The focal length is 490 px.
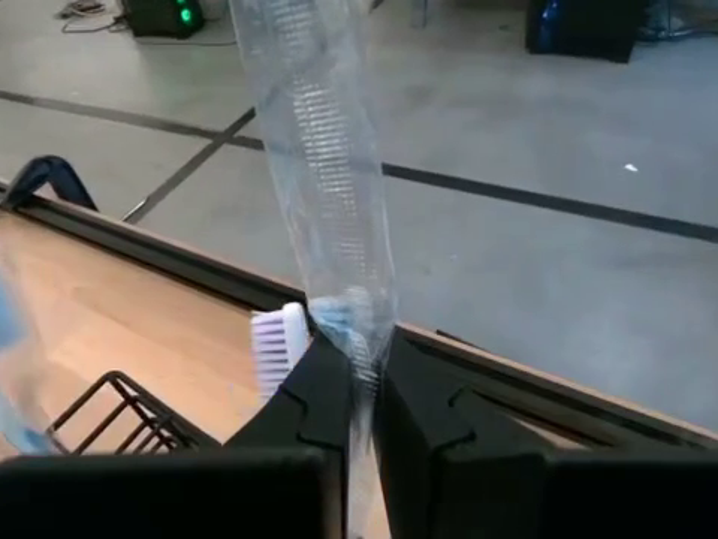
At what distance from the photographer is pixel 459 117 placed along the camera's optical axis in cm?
209.9

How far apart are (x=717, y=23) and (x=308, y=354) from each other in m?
3.120

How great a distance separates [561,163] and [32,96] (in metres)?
2.822

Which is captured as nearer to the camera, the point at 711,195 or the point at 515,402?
the point at 515,402

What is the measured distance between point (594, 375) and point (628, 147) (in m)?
1.028

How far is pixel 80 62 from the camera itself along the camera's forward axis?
114.83 inches

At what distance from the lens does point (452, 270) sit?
1.514 metres

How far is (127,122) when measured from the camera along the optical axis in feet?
7.635

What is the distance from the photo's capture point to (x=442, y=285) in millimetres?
1474

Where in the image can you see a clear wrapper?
[310, 165]

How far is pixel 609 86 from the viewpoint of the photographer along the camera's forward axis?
85.50 inches

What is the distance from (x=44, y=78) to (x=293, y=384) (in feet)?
11.576

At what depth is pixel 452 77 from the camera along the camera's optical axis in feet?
7.723

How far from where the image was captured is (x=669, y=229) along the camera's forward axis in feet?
5.129

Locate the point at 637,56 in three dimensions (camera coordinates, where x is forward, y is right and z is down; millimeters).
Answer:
(2332, 1276, -981)

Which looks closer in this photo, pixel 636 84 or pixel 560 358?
pixel 560 358

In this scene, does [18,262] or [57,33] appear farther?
[57,33]

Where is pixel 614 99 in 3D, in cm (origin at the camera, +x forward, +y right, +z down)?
(209.6, 105.0, -70.4)
